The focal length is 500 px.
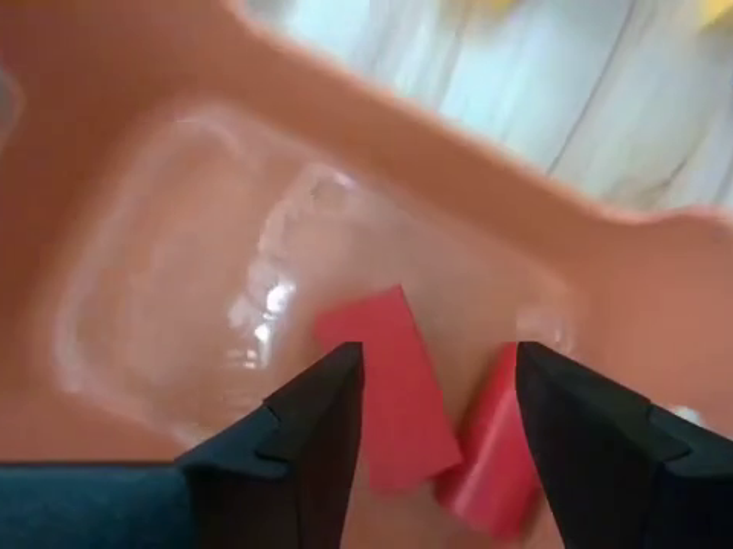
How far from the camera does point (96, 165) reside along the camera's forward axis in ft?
0.541

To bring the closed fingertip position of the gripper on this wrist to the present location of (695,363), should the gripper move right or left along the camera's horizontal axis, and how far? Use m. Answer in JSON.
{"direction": "right", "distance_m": 0.076}

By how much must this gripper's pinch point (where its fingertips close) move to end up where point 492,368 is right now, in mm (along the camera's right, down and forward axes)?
(31, 16, 78)

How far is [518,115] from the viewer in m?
0.199

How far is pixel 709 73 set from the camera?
8.17 inches

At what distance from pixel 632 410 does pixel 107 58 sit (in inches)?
6.18

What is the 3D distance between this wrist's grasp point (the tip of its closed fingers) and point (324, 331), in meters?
0.056

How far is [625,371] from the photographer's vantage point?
15.9 cm

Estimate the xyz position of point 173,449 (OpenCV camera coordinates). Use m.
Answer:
(-0.065, 0.059, 0.169)

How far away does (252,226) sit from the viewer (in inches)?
7.26

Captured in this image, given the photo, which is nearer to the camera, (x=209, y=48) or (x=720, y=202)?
(x=209, y=48)

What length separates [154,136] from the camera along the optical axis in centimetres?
17.7

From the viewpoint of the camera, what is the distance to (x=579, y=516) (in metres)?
0.076

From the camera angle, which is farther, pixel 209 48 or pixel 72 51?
pixel 209 48

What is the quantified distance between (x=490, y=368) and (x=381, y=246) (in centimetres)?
6.3

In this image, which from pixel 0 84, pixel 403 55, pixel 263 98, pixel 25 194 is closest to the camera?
pixel 0 84

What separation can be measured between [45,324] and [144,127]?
0.073m

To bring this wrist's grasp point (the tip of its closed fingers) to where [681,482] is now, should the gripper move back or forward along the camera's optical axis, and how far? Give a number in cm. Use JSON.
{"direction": "back", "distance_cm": 5.7}

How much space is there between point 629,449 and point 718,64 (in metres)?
0.224

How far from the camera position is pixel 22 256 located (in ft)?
0.505

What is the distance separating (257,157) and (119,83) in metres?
0.049

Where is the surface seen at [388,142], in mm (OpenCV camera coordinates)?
(8, -44, 165)

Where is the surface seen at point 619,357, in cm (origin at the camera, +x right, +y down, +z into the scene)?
(8.7, 2.9, 16.4)

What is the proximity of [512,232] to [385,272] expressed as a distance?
0.163 ft

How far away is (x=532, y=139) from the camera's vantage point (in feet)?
0.652

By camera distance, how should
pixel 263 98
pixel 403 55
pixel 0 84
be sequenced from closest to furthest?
pixel 0 84 → pixel 263 98 → pixel 403 55

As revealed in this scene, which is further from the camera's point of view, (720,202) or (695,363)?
(720,202)
